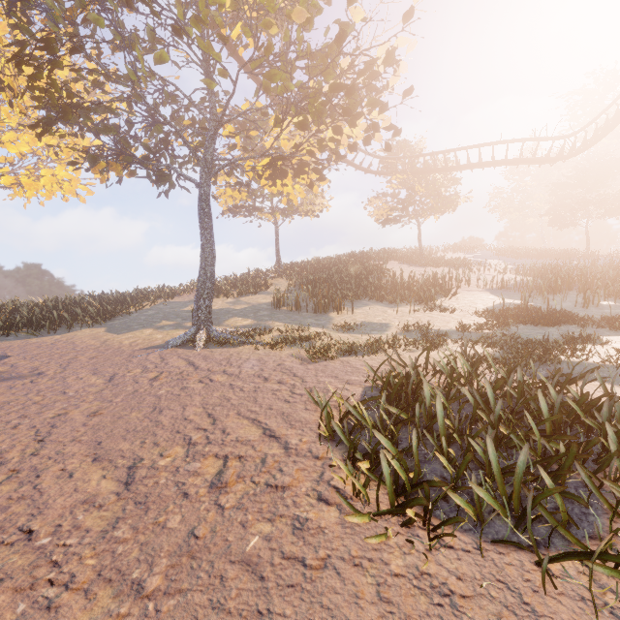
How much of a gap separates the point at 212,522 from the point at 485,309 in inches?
631

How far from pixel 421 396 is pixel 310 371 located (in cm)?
384

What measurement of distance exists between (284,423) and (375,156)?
2937 cm

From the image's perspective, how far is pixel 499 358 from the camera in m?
8.82

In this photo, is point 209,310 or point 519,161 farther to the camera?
point 519,161

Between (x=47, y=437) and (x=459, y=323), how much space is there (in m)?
13.1

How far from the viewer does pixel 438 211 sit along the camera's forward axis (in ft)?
108

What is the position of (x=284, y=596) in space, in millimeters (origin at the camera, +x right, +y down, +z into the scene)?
(-213, 2379, 2576)

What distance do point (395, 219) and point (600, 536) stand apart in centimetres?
3249

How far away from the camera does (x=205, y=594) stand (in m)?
2.60

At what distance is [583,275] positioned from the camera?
1972 cm

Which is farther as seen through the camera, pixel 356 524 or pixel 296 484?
pixel 296 484

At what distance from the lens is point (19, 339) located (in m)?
13.1

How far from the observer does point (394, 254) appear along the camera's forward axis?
34.1 meters

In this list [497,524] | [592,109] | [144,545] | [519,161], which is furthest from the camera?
[592,109]

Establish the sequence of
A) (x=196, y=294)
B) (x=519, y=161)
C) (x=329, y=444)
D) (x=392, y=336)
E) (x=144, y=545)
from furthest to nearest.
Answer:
(x=519, y=161) → (x=196, y=294) → (x=392, y=336) → (x=329, y=444) → (x=144, y=545)

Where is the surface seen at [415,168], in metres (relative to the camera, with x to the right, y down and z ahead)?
(9.27, -12.52, 27.34)

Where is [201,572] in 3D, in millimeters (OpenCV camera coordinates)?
(-972, 2358, 2789)

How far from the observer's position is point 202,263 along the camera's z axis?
12453 millimetres

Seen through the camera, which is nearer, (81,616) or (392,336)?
(81,616)

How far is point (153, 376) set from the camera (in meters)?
8.34

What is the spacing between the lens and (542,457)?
4258 mm

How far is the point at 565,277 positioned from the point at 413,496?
22260 mm
